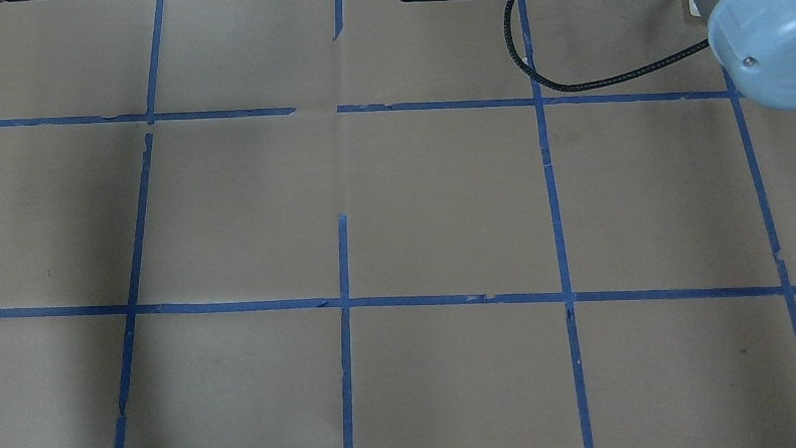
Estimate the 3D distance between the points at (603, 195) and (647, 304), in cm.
12.8
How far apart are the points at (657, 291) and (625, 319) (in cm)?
4.9
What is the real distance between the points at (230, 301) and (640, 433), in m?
0.450
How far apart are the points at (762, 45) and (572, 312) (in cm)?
46.3
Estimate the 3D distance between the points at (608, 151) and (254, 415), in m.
0.504
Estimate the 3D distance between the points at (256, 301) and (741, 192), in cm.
57.2
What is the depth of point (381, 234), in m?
0.816
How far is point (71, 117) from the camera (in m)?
0.901
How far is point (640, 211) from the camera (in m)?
0.809
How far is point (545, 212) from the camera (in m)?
0.815
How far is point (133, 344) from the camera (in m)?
0.776
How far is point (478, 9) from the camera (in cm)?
93.7
